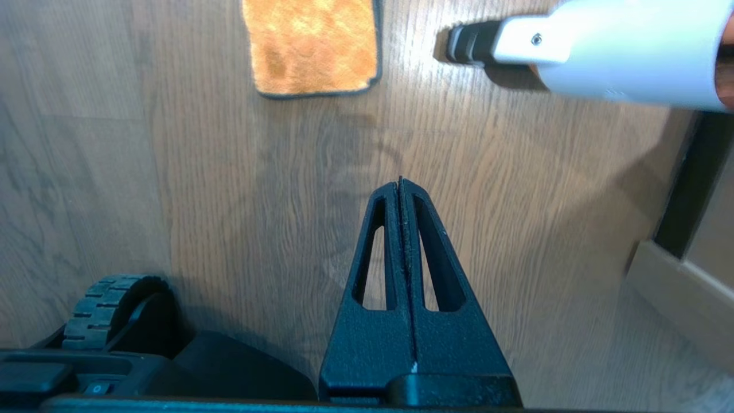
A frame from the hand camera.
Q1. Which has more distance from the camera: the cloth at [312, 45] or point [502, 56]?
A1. the cloth at [312, 45]

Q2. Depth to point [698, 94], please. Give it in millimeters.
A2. about 203 mm

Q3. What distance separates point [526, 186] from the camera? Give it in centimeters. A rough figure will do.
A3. about 45 cm

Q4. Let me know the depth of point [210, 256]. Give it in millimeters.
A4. about 498 mm

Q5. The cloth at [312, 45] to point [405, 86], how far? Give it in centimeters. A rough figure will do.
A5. about 11 cm

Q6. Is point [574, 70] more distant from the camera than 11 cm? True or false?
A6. true

